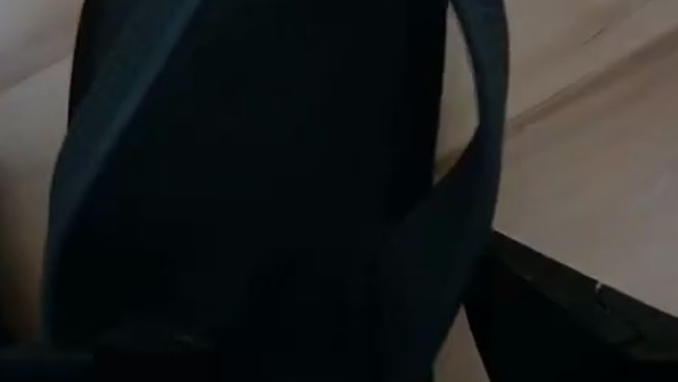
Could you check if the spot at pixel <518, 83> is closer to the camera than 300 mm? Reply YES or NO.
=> YES.
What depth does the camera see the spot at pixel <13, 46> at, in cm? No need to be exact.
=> Its depth is about 17 cm.
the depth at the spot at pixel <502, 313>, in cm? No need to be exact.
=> The depth is 9 cm.
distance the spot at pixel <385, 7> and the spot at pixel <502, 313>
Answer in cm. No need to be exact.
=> I'd say 9 cm.
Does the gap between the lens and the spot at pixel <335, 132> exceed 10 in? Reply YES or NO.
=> NO.
